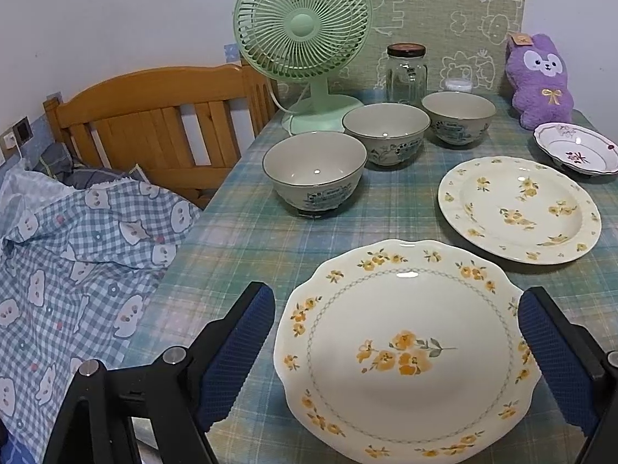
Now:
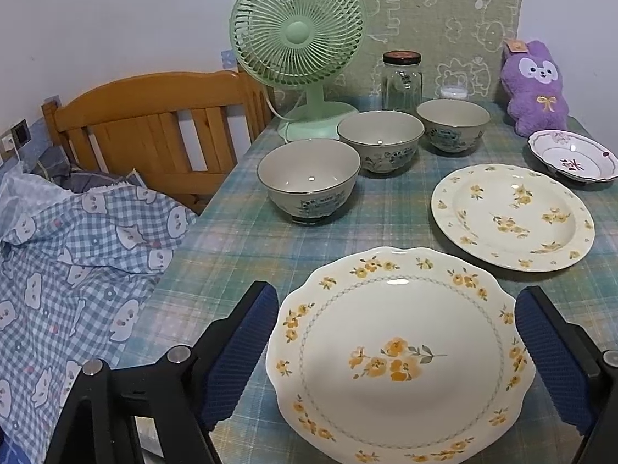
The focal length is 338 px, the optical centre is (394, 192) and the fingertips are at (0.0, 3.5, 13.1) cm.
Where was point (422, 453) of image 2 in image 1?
[432, 448]
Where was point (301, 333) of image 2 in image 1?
[308, 327]
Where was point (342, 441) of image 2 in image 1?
[352, 436]
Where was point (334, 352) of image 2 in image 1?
[341, 346]
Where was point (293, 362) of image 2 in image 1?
[300, 356]
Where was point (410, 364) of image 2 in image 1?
[419, 358]
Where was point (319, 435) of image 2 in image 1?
[328, 430]
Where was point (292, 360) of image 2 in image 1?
[300, 355]
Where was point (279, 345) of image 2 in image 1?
[286, 339]
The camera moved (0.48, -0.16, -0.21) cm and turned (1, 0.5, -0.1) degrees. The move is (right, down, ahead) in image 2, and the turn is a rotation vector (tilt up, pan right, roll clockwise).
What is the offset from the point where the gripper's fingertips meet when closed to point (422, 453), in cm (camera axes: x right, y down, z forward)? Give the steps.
Same point in image 1: (432, 448)
Lens distortion: too large to triangulate
Depth by eye ≈ 17.7 cm
Right of the camera ≈ 1.9 cm
Down from the camera ≈ 17.6 cm
From the fingertips = (right, down, depth) - fingertips = (1.9, 17.6, 17.7) - (0.0, 3.5, 13.1) = (1.9, 14.1, 4.6) cm
Is that point where the fingertips would close? no
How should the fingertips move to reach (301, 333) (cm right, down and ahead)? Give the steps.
Same point in image 1: (308, 327)
Lens distortion: too large to triangulate
Depth by eye ≈ 26.3 cm
Right of the camera ≈ -8.0 cm
Down from the camera ≈ 12.0 cm
From the fingertips = (right, down, depth) - fingertips = (-8.0, 12.0, 26.3) - (0.0, 3.5, 13.1) = (-8.0, 8.5, 13.2) cm
Is that point where the fingertips would close? no
